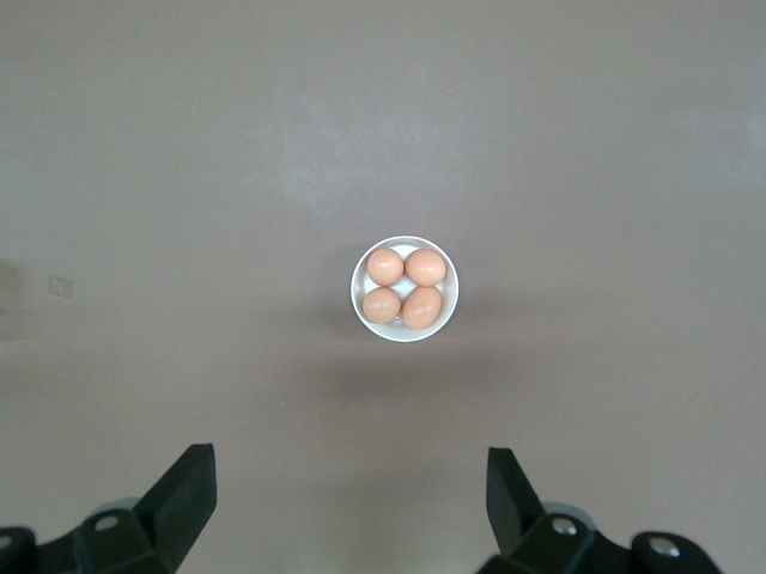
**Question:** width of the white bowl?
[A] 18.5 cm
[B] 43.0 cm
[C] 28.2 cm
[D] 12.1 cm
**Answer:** [D] 12.1 cm

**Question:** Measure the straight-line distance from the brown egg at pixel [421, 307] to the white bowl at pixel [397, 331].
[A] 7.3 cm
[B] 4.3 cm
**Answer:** [B] 4.3 cm

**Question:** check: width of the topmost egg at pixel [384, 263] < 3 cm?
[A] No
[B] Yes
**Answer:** [A] No

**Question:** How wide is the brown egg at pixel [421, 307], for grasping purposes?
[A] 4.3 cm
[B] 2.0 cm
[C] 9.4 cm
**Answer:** [A] 4.3 cm

